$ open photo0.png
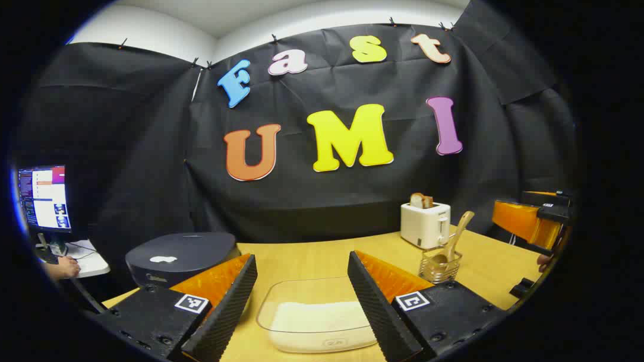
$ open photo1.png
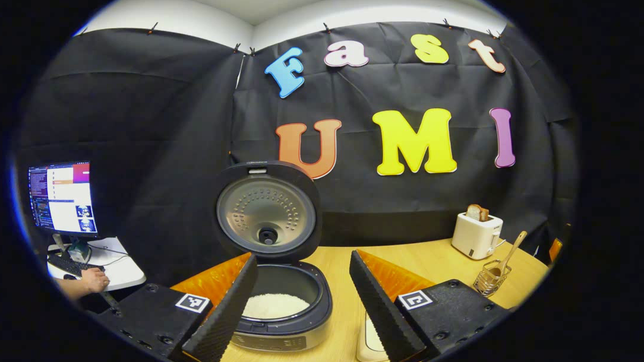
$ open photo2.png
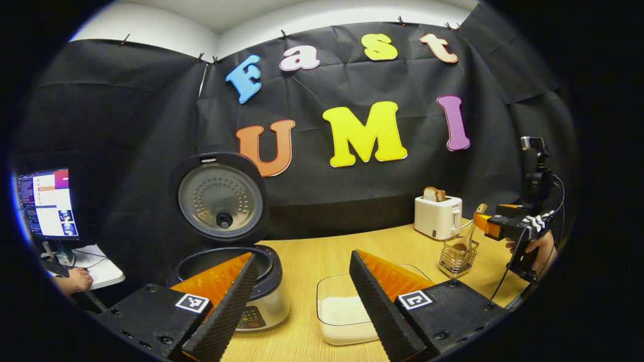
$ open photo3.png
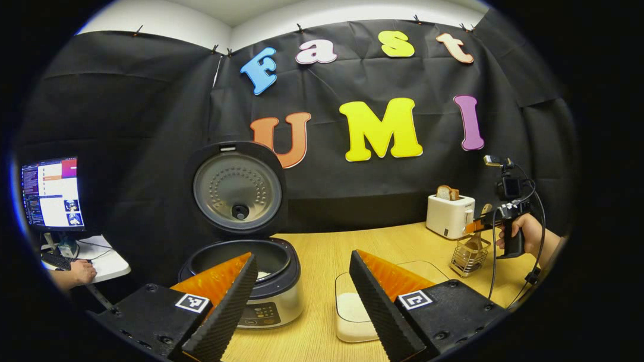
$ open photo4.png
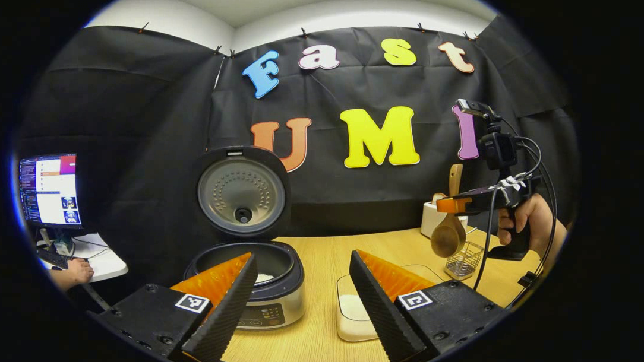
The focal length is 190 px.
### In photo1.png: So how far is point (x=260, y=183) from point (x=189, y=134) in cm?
69.6

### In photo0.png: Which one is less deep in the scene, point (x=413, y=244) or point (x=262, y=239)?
point (x=413, y=244)

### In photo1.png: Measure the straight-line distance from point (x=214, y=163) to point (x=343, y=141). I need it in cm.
62.0

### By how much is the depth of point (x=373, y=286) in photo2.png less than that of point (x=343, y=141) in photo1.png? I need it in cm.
65.6

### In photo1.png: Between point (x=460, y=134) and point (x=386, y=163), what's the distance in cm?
34.3

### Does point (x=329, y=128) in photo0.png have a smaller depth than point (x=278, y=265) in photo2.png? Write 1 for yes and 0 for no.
0

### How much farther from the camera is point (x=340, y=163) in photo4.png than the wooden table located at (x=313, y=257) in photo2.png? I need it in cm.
19.1

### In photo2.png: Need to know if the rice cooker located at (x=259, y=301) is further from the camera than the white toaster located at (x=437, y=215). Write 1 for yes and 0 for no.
0

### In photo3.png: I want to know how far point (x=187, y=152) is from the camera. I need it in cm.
75.8

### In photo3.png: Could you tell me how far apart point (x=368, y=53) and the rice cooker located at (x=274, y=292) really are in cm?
102.0

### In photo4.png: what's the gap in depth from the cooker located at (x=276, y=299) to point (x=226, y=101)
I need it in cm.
65.5

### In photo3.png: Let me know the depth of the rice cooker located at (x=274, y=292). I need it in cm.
20.1

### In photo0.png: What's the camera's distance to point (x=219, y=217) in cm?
83.7

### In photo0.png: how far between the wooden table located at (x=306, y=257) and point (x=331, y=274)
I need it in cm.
16.9

